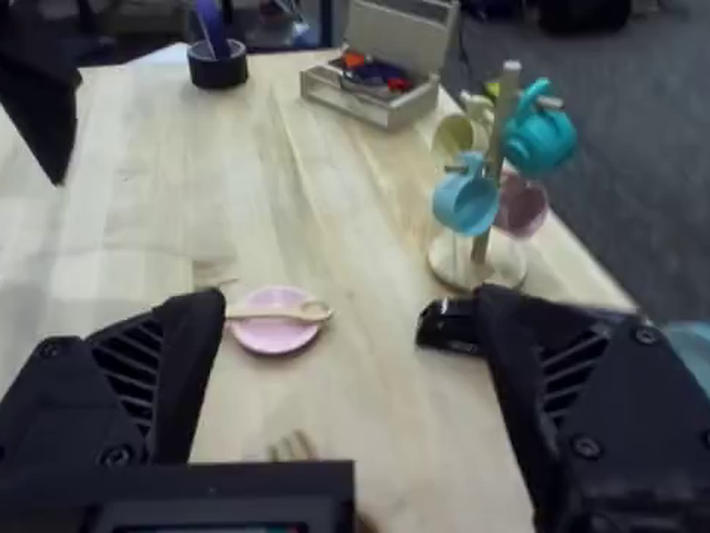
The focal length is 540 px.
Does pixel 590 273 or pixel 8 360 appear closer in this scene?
pixel 8 360

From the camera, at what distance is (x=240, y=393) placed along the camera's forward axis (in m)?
0.44

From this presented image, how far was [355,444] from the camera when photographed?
40.8cm

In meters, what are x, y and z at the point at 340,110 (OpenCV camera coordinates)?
(-0.021, -0.234, 0.807)

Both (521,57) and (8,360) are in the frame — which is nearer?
(8,360)

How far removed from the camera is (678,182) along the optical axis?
221.6cm

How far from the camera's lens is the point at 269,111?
31.60 inches

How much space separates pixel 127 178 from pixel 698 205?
216.0 cm

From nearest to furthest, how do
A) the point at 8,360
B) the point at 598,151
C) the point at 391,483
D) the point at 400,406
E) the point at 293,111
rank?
the point at 391,483
the point at 400,406
the point at 8,360
the point at 293,111
the point at 598,151

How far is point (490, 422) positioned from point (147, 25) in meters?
3.11

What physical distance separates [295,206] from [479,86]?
2.56 meters

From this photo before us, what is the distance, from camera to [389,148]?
729 millimetres

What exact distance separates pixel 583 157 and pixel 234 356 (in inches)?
89.21

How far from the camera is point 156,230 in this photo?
592mm

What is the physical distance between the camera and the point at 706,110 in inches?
105.94

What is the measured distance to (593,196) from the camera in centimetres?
215.0

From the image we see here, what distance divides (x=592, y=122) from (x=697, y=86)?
2.623 feet

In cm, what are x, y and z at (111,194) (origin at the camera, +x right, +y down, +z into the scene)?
(-29.1, -8.6, 64.1)

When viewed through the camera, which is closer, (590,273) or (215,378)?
(215,378)

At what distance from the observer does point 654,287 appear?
5.789 feet

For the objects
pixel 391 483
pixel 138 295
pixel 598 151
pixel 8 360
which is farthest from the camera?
pixel 598 151

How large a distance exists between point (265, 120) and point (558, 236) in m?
0.44

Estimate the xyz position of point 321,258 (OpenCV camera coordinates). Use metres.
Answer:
(-0.035, -0.009, 0.562)
